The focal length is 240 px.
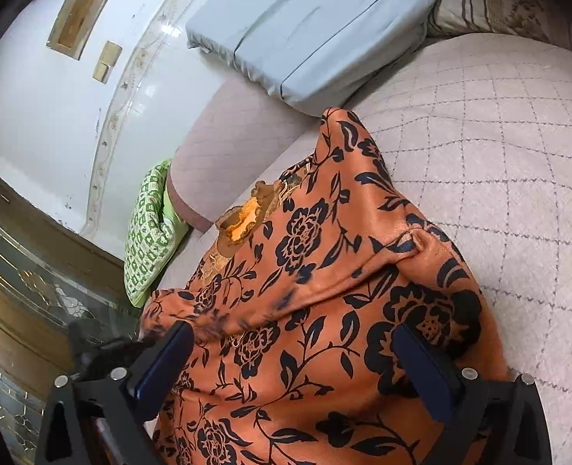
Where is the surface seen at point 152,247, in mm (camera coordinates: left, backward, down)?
(435, -696, 43)

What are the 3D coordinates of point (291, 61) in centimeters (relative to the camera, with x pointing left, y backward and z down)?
(-0.6, -28.6, -25.0)

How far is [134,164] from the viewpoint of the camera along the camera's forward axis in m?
0.826

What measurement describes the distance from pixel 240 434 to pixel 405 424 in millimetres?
126

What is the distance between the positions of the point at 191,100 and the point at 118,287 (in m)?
1.012

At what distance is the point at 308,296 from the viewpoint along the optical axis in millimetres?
184

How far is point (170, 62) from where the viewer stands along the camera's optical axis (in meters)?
0.585

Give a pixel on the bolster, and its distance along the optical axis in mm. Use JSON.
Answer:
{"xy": [225, 147], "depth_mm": 525}

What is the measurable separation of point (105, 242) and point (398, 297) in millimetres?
1432

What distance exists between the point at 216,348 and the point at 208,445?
0.128 meters

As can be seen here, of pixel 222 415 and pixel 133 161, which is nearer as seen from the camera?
pixel 222 415

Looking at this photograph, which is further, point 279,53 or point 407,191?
point 279,53

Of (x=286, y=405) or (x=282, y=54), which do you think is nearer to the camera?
(x=286, y=405)

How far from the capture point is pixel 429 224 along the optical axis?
123mm

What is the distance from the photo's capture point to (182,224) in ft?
2.288

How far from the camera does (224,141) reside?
0.519 m

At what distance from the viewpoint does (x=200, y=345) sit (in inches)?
11.93

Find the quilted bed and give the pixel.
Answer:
[502,163]

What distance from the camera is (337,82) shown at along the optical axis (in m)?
0.290
